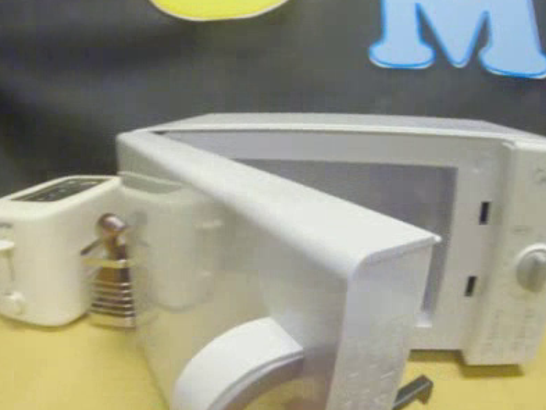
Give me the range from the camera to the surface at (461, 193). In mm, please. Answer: about 391 millimetres
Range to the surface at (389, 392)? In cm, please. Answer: about 13.2 centimetres
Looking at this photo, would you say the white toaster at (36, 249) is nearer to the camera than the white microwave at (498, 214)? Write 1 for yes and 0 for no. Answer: 0
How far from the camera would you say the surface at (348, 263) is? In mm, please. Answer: about 108 millimetres
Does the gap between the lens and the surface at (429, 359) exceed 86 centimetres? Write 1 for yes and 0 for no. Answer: 0
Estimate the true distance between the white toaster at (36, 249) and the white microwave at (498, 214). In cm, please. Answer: about 49.7 centimetres
